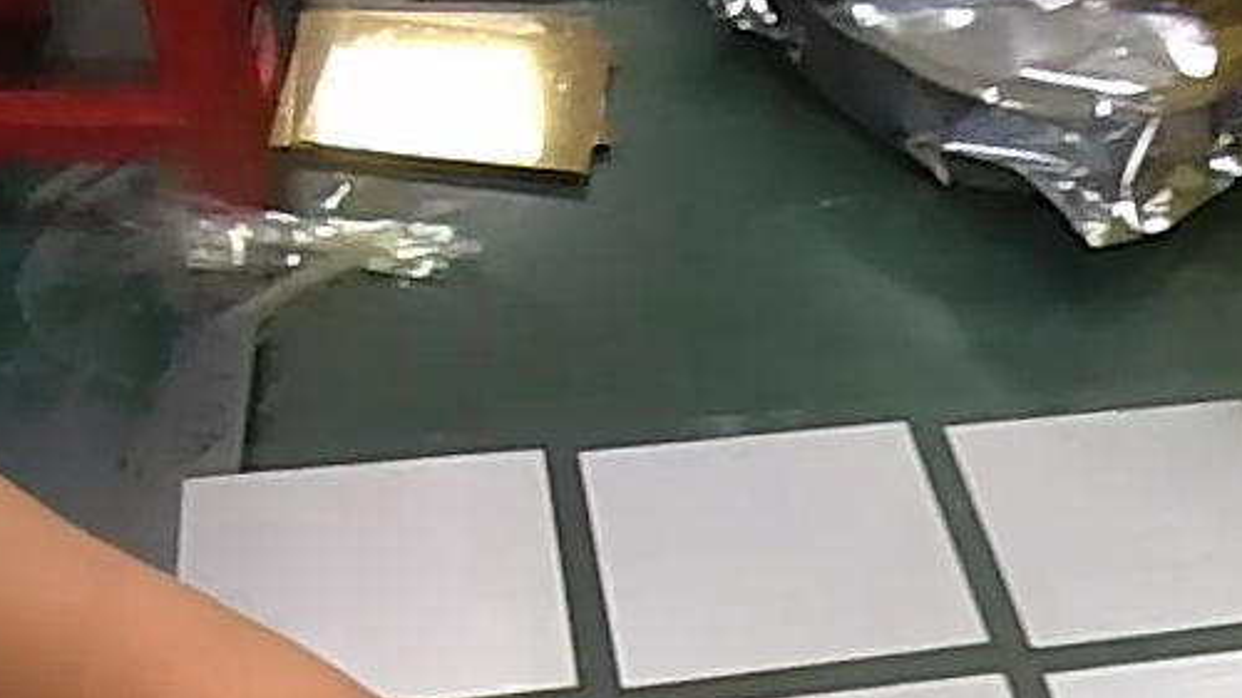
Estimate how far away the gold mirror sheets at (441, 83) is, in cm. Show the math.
Edge pixels: (286, 72), (609, 101)
True span ≈ 11.9 cm
Span in the image = √((609 − 286)² + (101 − 72)²) = 324 px
Focal length ≈ 1490 px
Distance from the camera = focal length × true span / span in the image = 1490 × 11.9 / 324 = 54.7 cm
